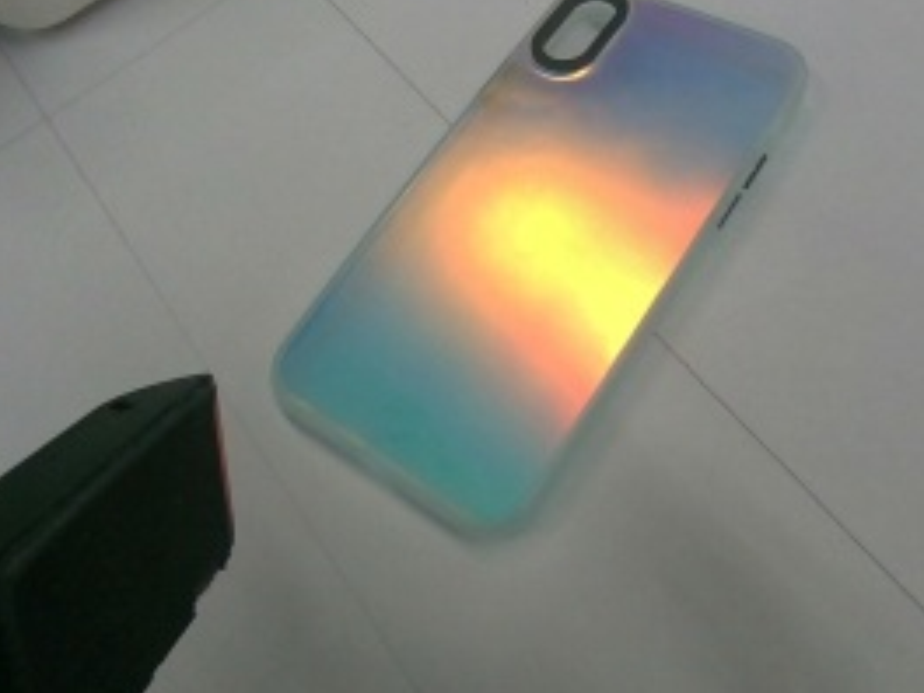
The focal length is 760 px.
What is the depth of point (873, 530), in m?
0.160
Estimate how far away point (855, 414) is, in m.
0.169
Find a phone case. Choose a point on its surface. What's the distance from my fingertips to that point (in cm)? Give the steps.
Where the fingertips would meet: at (587, 407), depth ≈ 11.2 cm
Phone case: at (540, 260), depth ≈ 18.3 cm
Forward = object depth - fingertip depth = 18.3 - 11.2 = 7.1 cm
Right of the fingertips ≈ -0.6 cm
Down from the fingertips ≈ -3.1 cm
Distance = √(forward² + right² + down²) = √(7.1² + (-0.6)² + (-3.1)²) = 7.8 cm
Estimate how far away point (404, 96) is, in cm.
22.0
